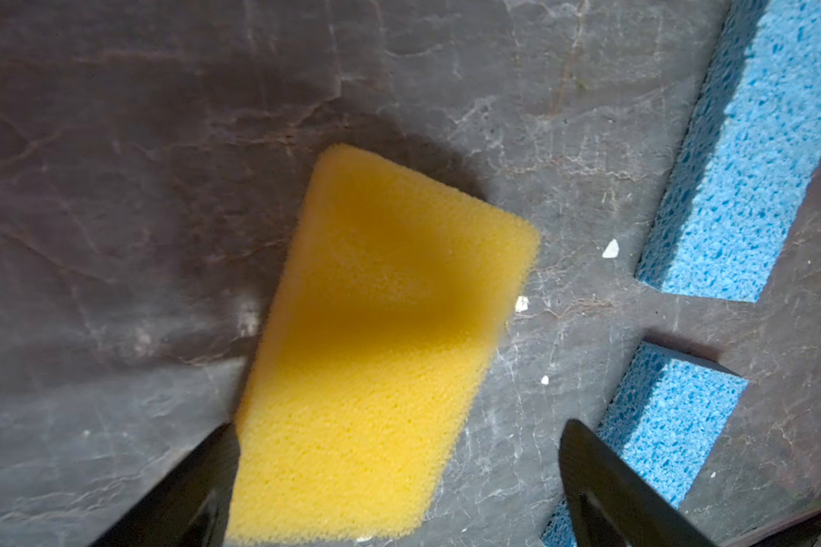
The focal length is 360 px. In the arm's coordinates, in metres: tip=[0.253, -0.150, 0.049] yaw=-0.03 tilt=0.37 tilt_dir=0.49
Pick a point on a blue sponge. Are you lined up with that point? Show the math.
Blue sponge: at (791, 53)
Where the gripper would land: (379, 404)
Error right in the picture ≈ 0.174 m
Error up in the picture ≈ 0.099 m
Picture right, in the arm's axes = (cos(yaw), sin(yaw)) = (cos(-0.03), sin(-0.03)) = (1.000, -0.030)
Picture up, in the arm's axes = (-sin(yaw), cos(yaw)) = (0.030, 1.000)
Move = error right × picture right + error up × picture up = 0.174 × (1.000, -0.030) + 0.099 × (0.030, 1.000) = (0.177, 0.094) m
Goal = tip + move = (0.253, -0.150) + (0.177, 0.094) = (0.430, -0.056) m
Distance to move = √(0.177² + 0.094²) = 0.200 m
Lined up (within 0.02 m)? 0.200 ≥ 0.02, so no
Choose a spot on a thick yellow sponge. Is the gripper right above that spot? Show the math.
Thick yellow sponge: at (408, 263)
Where the gripper would land: (379, 404)
Error right in the picture ≈ 0.010 m
Error up in the picture ≈ 0.040 m
Picture right, in the arm's axes = (cos(yaw), sin(yaw)) = (cos(-0.03), sin(-0.03)) = (1.000, -0.030)
Picture up, in the arm's axes = (-sin(yaw), cos(yaw)) = (0.030, 1.000)
Move = error right × picture right + error up × picture up = 0.010 × (1.000, -0.030) + 0.040 × (0.030, 1.000) = (0.011, 0.040) m
Goal = tip + move = (0.253, -0.150) + (0.011, 0.040) = (0.264, -0.110) m
Distance to move = √(0.011² + 0.040²) = 0.041 m
Lined up (within 0.02 m)? 0.041 ≥ 0.02, so no
